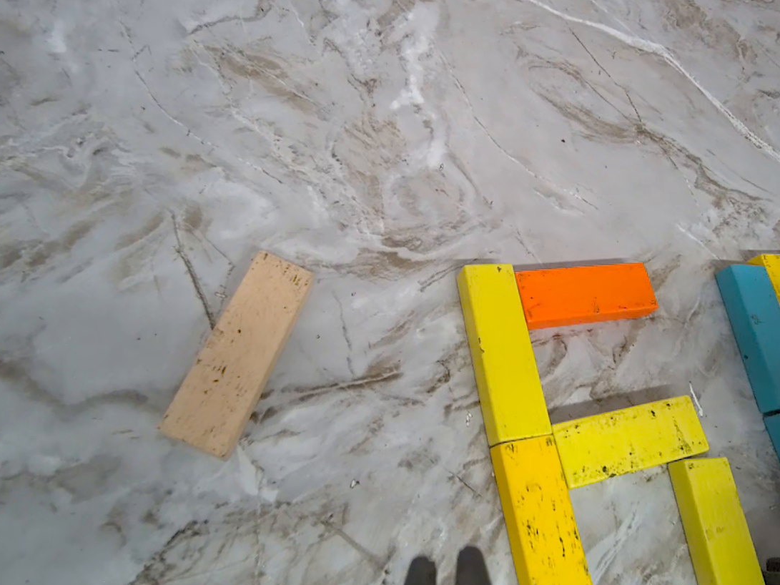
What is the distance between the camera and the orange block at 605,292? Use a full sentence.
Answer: The camera is separated from the orange block at 605,292 by 28.1 centimetres.
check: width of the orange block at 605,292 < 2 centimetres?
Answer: no
